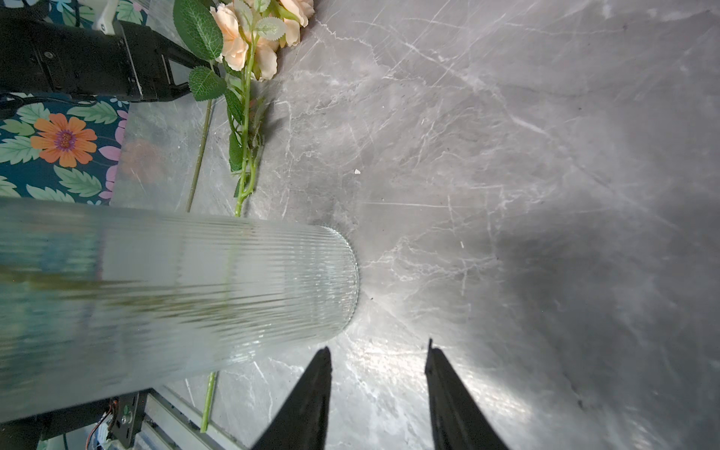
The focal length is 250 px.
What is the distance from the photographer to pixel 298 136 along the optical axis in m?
0.25

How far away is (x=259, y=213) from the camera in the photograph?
26.8 cm

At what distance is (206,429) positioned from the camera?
10.11 inches

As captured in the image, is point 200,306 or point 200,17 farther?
point 200,17

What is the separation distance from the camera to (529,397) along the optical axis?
12.9 centimetres

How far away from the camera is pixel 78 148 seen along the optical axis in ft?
1.84

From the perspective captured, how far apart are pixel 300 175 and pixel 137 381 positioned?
174 millimetres

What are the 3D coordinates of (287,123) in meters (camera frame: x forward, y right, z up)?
(0.265, -0.093, 0.092)

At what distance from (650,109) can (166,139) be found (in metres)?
0.59

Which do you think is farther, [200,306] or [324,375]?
[200,306]

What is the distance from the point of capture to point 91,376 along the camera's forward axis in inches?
3.66

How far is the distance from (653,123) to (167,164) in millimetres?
564

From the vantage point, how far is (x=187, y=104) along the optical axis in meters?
0.41

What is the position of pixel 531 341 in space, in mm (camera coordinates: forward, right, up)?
(132, 81, -61)

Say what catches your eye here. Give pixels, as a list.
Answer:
- clear ribbed vase [175,292]

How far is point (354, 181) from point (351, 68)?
0.10 meters

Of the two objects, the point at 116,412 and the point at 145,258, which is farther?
the point at 116,412

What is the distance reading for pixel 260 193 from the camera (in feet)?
0.89
